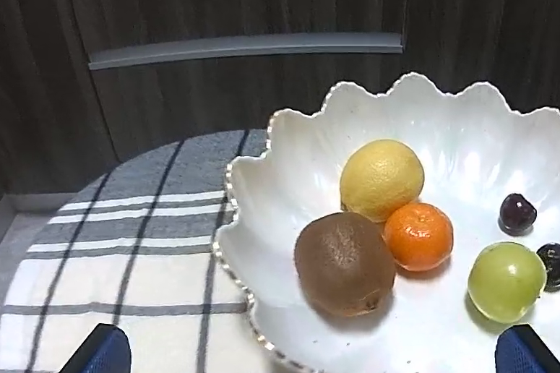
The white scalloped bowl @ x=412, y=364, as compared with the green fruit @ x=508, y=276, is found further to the left in the image.
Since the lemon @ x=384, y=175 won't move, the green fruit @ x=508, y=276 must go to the left in the image to meet it.
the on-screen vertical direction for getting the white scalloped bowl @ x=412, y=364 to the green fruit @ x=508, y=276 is up
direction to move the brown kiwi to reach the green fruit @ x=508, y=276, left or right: right
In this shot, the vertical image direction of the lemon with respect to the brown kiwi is up.
